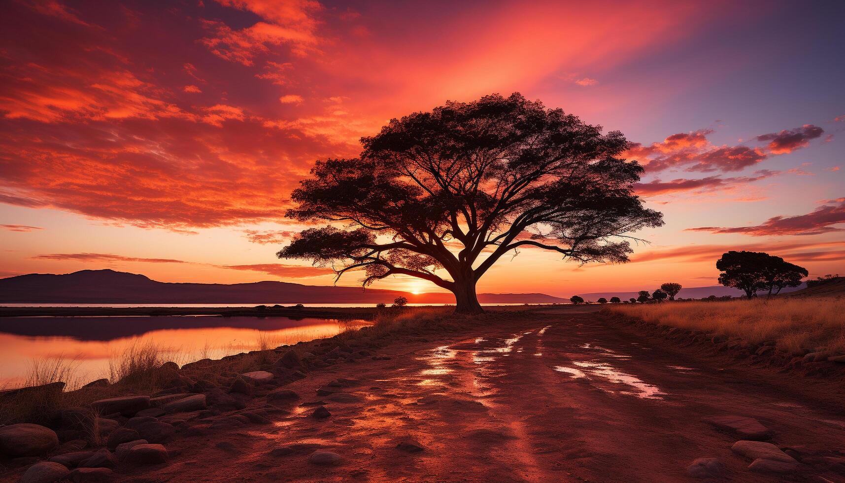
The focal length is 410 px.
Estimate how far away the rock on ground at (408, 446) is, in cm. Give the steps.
Edges: (397, 445), (424, 449)
Actual size ~ 27.2 cm
Apparent size = sqrt((424 - 397)**2 + (449 - 445)**2) = 27 px
Distance = focal length * actual size / apparent size = 410 * 27.2 / 27 = 413.0 cm
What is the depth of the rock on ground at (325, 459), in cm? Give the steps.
Edges: (308, 457), (342, 460)
Actual size ~ 31.4 cm
Apparent size = sqrt((342 - 308)**2 + (460 - 457)**2) = 34 px
Distance = focal length * actual size / apparent size = 410 * 31.4 / 34 = 378.6 cm
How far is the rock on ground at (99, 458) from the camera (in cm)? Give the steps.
Edges: (79, 464), (115, 464)
Actual size ~ 33.0 cm
Apparent size = 115 - 79 = 36 px
Distance = focal length * actual size / apparent size = 410 * 33.0 / 36 = 375.8 cm
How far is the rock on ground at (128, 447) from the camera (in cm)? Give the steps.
Edges: (117, 458), (145, 439)
Actual size ~ 33.0 cm
Apparent size = sqrt((145 - 117)**2 + (458 - 439)**2) = 34 px
Distance = focal length * actual size / apparent size = 410 * 33.0 / 34 = 397.9 cm
